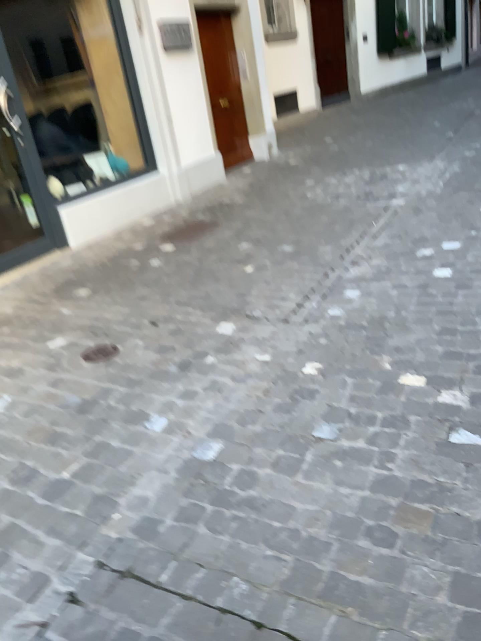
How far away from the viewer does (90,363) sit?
2676mm

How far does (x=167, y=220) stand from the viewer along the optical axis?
486 cm

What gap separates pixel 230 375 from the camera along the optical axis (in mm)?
2406

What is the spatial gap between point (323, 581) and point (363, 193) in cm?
389

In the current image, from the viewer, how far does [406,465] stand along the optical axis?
1.70m

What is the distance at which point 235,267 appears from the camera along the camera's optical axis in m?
3.58

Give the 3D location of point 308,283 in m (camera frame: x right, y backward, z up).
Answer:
(0.41, -3.20, 0.18)

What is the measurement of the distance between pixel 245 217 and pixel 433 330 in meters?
2.47

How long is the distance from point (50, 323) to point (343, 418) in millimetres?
1978

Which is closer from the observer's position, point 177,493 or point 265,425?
point 177,493

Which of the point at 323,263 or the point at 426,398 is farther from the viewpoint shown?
the point at 323,263

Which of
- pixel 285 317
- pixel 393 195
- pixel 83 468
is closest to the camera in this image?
pixel 83 468

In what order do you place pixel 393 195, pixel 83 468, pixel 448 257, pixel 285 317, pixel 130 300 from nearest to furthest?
pixel 83 468 < pixel 285 317 < pixel 448 257 < pixel 130 300 < pixel 393 195

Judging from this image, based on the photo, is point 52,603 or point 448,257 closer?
point 52,603

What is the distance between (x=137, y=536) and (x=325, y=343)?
1.25 m

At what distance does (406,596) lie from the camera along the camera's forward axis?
131 centimetres

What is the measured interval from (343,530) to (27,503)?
3.52ft

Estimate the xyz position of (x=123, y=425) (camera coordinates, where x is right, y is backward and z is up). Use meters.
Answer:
(-0.47, -2.17, -0.45)

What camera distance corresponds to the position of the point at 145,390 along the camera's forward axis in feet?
7.84

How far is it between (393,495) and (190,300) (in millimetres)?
1887

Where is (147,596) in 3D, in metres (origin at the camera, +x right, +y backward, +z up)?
(-0.25, -1.46, -0.77)

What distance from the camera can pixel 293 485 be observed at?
1.72 metres

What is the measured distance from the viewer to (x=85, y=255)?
4309mm
